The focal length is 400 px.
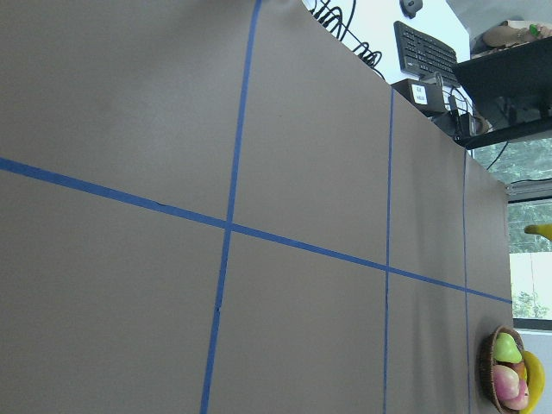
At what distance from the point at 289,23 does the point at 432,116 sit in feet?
2.288

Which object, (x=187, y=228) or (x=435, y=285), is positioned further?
(x=435, y=285)

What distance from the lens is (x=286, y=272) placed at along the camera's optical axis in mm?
573

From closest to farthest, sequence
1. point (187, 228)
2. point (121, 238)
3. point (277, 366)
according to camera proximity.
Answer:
point (121, 238), point (187, 228), point (277, 366)

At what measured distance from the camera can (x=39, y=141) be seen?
1.195 ft

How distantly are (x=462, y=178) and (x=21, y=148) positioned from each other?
105.7 cm

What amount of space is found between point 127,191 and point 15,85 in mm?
136

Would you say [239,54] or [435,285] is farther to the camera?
[435,285]

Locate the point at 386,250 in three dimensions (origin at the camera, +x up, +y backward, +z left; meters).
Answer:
(-0.081, -0.778, -0.215)

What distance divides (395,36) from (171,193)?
0.957m

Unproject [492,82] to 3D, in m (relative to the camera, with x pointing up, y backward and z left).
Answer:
(0.342, -1.079, -0.586)

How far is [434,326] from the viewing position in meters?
0.882

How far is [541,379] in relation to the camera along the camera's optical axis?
1.101m

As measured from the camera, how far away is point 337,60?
73.1cm

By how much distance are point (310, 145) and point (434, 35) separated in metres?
0.994

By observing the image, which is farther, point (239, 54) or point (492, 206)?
point (492, 206)

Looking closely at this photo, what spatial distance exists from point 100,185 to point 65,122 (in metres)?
0.066

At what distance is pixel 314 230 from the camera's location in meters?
0.628

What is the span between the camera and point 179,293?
0.448 meters

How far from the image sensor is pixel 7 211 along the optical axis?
34.1 centimetres

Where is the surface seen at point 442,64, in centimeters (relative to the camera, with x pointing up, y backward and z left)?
(48.5, -134.0, -55.6)

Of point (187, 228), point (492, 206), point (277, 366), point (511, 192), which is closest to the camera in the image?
point (187, 228)

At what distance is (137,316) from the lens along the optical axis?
0.410 m
